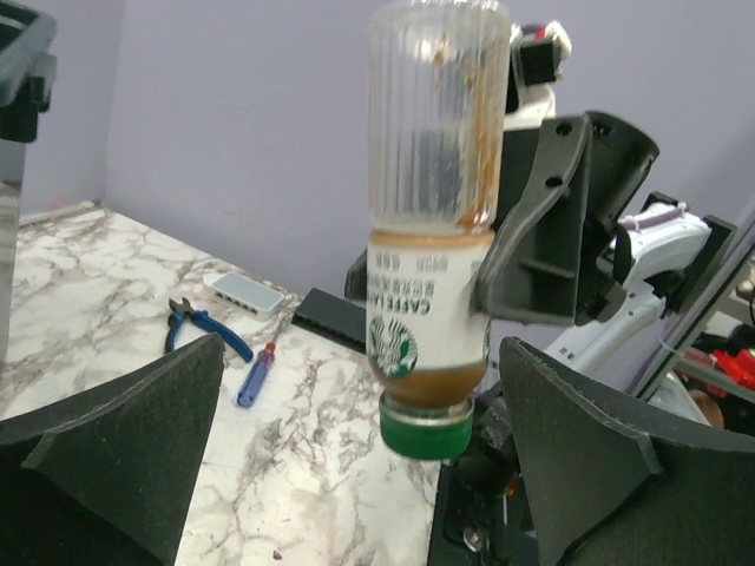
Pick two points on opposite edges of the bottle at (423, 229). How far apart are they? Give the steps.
Physical size: about 4.4 cm
Edge pixels: (372, 229), (490, 230)
Size in pixels = sqrt((490 - 372)^2 + (230 - 229)^2) = 118 px
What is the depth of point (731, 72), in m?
0.60
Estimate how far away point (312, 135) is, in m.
0.76
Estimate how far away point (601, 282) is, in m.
0.33
